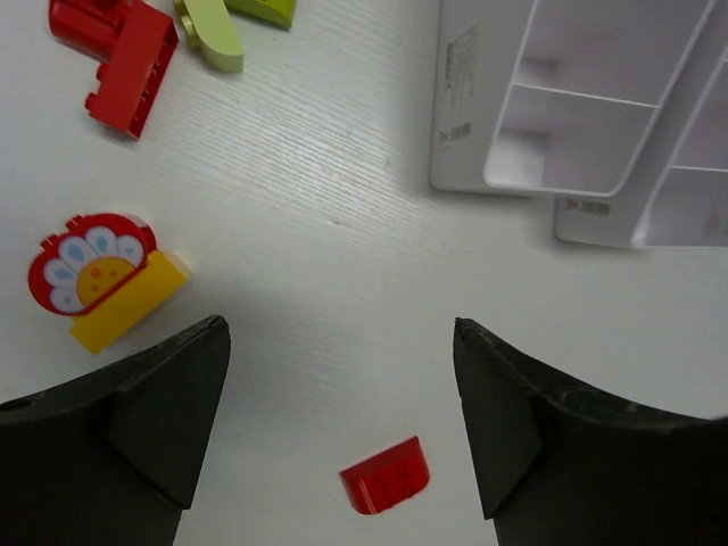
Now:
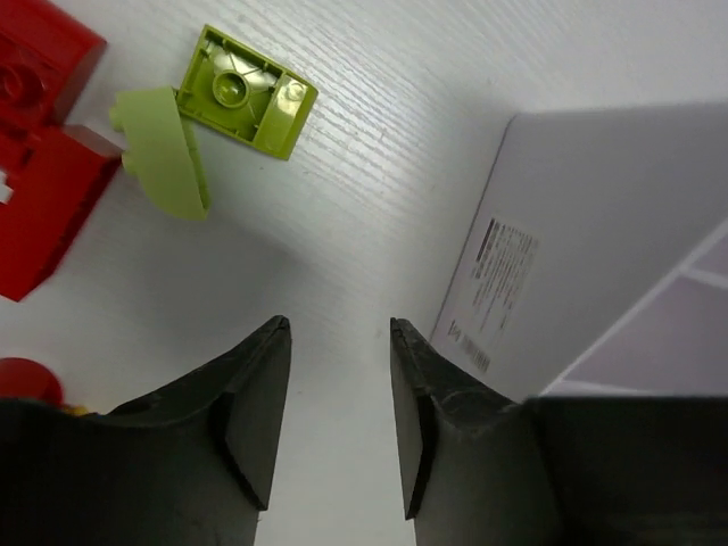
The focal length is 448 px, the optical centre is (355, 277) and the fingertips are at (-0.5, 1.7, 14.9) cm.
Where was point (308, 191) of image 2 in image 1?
[309, 53]
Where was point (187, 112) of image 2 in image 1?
out of view
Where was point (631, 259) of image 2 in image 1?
out of view
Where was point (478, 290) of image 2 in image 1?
[451, 93]
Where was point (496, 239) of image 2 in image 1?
[453, 52]
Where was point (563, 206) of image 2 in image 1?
out of view
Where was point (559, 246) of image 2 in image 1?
[489, 9]
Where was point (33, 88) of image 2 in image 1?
out of view
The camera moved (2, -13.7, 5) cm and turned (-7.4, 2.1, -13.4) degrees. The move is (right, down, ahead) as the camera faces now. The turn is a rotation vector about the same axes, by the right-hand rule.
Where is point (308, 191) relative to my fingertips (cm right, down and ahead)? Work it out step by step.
Same point in image 1: (309, 53)
Lens distortion: small
With the camera's turn undone = (309, 53) rotated by (7.4, -2.1, 13.4) degrees = (353, -32)
Parallax in y = -32 - 191 = -223 px
Pixels from centre = -32 - 277 = -309 px
Depth = (focal length * move down - pixels from centre * move ahead) / parallax = (448 * (-13.7) - (-309) * 5) / (-223) = (-6137.6 - (-1545)) / (-223) = -4592.6 / (-223) = 20.6 cm
Right of the camera = (x - centre x) * depth / focal length = (308 - 355) * 20.6 / 448 = -2.2 cm
Down from the camera = (y - centre y) * depth / focal length = (191 - 277) * 20.6 / 448 = -4.0 cm
Offset = (right, down, depth) - fingertips = (-2.2, -4.0, 20.6) - (-0.5, 1.7, 14.9) = (-1.7, -5.7, 5.7) cm
Between the fingers? no
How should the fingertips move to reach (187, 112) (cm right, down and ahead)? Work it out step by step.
Same point in image 1: out of view, so can't triangulate
Depth by eye ~ 16.9 cm
Right of the camera = (x - centre x) * depth / focal length = (187 - 355) * 16.9 / 448 = -6.3 cm
Down from the camera = (y - centre y) * depth / focal length = (112 - 277) * 16.9 / 448 = -6.2 cm
Offset = (right, down, depth) - fingertips = (-6.3, -6.2, 16.9) - (-0.5, 1.7, 14.9) = (-5.8, -7.9, 2.0) cm
Between the fingers? no
